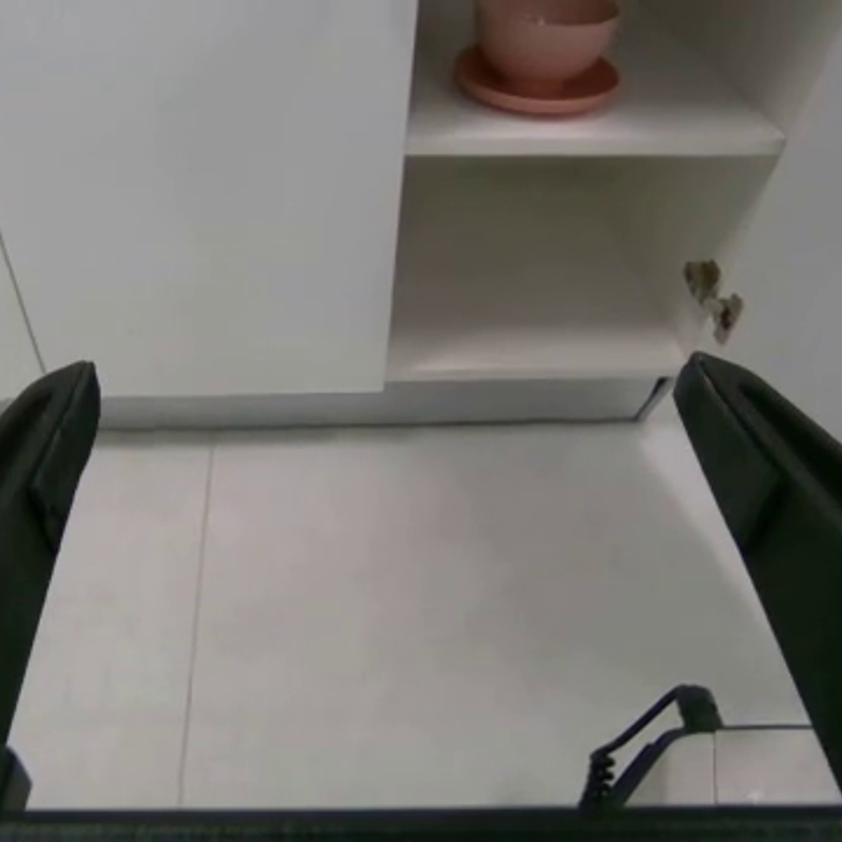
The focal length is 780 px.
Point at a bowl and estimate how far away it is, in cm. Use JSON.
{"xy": [541, 36], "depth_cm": 73.8}
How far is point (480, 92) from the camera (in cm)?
77.3
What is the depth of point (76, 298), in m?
0.796
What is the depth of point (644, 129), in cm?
75.2
